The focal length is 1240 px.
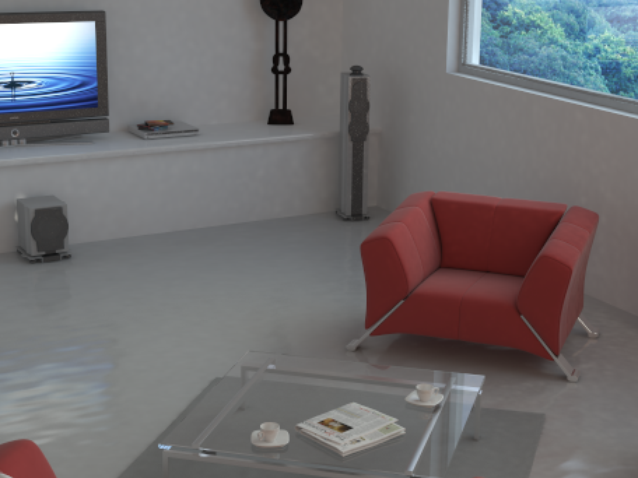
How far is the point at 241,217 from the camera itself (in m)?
9.43

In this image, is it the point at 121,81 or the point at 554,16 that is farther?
the point at 121,81

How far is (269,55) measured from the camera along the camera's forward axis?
32.4ft

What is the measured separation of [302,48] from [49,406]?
15.4 feet

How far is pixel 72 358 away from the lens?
22.1 ft

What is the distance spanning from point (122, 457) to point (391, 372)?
1267 mm

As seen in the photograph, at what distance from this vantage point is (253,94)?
32.5 feet

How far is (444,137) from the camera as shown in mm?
9040

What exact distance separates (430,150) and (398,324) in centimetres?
281

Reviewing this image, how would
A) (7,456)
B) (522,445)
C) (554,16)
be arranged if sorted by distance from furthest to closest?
(554,16) → (522,445) → (7,456)

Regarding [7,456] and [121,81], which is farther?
[121,81]

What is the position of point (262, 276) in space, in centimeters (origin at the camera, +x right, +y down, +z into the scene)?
(-37, 24, 816)

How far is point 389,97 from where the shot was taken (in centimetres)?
963

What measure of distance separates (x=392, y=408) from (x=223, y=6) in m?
5.02

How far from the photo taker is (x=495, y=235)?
7.04 meters

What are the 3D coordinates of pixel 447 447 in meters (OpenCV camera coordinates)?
(0.52, 0.85, 5.00)

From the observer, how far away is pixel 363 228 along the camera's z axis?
367 inches

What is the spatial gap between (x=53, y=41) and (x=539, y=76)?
11.1ft

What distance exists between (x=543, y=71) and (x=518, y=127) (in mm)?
408

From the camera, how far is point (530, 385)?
252 inches

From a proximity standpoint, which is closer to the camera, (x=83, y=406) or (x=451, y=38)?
(x=83, y=406)

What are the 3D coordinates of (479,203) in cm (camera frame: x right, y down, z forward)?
(93, -21, 713)

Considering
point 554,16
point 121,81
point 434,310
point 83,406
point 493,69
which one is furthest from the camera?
point 121,81
